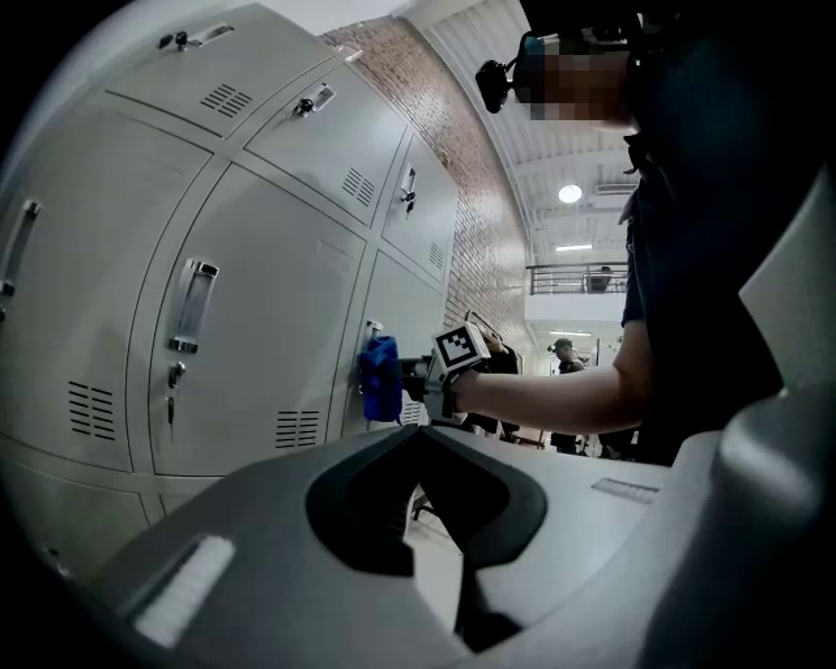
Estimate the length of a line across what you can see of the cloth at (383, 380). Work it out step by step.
Real span ~ 7.7 cm
Opposite edges: (359, 380), (401, 380)
Span in the image = 401 - 359 = 42 px
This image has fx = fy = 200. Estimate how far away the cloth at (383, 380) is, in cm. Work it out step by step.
Distance = focal length * real span / span in the image = 200 * 7.7 / 42 = 36.7 cm
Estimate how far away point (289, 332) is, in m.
0.25
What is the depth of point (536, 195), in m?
3.83
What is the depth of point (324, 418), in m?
0.29
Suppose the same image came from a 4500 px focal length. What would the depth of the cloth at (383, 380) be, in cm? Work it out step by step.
Distance = focal length * real span / span in the image = 4500 * 7.7 / 42 = 825.0 cm
